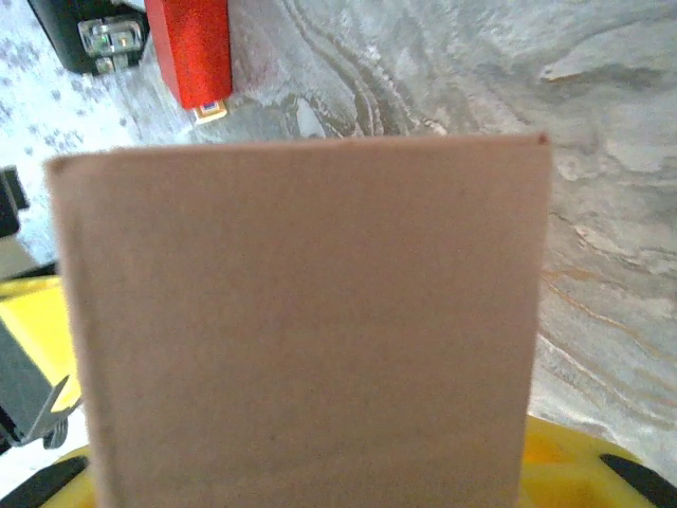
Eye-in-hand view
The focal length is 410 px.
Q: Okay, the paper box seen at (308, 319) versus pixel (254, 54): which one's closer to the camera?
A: The paper box seen at (308, 319).
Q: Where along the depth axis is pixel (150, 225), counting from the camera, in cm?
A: About 4.3cm.
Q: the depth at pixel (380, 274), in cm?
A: About 4.8cm.
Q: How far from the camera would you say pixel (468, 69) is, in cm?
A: About 10.1cm.
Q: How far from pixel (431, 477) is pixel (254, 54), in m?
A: About 0.192m.
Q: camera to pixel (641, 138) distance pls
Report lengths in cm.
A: About 7.7cm.
